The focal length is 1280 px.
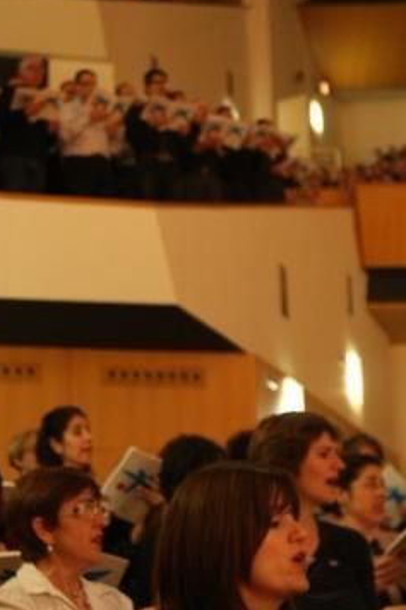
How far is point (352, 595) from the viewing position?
9.90 ft

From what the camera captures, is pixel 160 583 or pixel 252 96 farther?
pixel 252 96

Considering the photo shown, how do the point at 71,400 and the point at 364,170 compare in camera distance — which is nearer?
the point at 71,400

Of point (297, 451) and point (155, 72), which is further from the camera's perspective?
point (155, 72)

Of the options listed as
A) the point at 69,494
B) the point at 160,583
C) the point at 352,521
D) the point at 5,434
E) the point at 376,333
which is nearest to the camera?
the point at 160,583

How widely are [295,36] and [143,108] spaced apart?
695 centimetres

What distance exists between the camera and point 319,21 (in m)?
15.8

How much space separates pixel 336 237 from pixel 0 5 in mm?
4459

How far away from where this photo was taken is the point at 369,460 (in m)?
4.60

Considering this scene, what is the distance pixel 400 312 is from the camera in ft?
43.1

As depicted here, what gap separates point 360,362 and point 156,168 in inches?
153

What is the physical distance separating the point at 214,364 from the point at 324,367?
1504mm

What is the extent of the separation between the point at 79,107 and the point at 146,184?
2.39ft

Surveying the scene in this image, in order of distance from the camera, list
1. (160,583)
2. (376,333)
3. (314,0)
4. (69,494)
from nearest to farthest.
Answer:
1. (160,583)
2. (69,494)
3. (376,333)
4. (314,0)

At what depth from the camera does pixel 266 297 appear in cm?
965

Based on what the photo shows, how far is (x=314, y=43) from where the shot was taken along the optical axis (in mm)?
16289

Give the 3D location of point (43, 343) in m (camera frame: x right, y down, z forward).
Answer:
(-1.17, 0.28, 9.34)

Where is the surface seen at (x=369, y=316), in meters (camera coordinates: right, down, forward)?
(1.65, 0.11, 12.88)

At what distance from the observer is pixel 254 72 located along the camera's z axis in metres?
14.5

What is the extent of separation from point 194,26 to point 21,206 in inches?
249

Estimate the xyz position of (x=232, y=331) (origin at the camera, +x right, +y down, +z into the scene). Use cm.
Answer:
(21, 19, 926)

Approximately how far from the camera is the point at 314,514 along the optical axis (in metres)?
3.26

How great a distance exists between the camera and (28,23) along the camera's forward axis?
43.6ft
